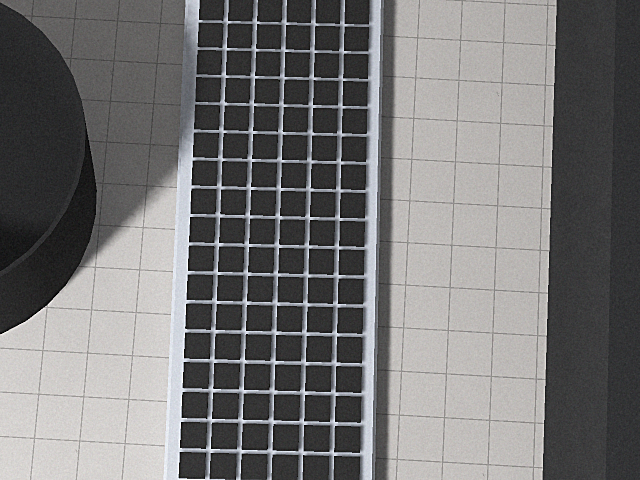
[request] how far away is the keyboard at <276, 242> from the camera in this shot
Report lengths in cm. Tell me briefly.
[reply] Its depth is about 148 cm.
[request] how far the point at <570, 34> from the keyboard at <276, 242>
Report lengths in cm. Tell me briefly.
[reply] Best guess: 23 cm.
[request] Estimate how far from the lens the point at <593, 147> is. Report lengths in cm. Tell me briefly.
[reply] It's 126 cm away.
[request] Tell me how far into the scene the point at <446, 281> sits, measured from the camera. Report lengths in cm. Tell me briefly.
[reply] Roughly 149 cm.
